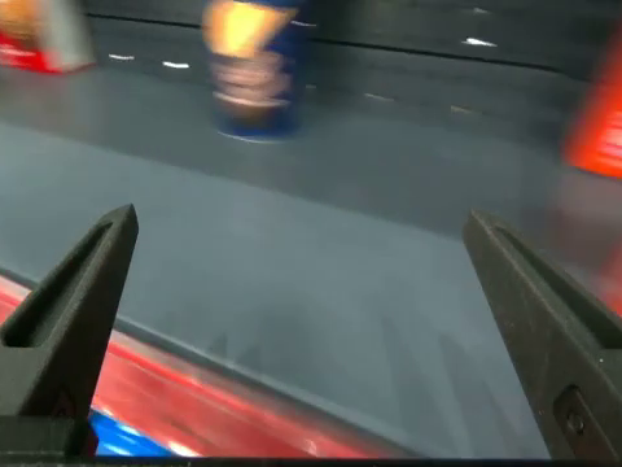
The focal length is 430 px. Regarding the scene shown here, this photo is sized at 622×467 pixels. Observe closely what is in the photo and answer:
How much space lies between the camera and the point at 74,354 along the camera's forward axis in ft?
0.254

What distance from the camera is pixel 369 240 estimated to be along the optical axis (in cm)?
22.2

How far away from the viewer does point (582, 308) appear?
3.61 inches

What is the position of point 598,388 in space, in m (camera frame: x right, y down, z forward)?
(0.048, 0.026, 0.076)

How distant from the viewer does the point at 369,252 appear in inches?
8.50

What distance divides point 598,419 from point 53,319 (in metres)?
0.101

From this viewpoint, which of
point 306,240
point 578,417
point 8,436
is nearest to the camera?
point 8,436

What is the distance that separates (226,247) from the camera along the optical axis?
217 millimetres

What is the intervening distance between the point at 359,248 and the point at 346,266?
0.015m

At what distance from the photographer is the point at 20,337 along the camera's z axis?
0.075 meters

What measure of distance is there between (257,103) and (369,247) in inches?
5.32

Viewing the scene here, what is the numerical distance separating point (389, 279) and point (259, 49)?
171mm

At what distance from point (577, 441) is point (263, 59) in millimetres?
258

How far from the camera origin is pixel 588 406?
3.09 inches

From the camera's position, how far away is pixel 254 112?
29.1 centimetres

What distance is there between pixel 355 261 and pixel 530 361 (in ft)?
0.389

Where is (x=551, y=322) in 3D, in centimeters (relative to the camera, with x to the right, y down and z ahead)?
(4.8, 1.8, 8.9)

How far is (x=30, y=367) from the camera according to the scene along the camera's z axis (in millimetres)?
66

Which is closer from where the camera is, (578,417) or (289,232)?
(578,417)

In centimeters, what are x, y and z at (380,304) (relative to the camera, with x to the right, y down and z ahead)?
(3.0, 3.2, 19.3)

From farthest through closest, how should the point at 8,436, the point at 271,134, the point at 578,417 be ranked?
1. the point at 271,134
2. the point at 578,417
3. the point at 8,436

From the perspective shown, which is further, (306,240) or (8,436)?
(306,240)
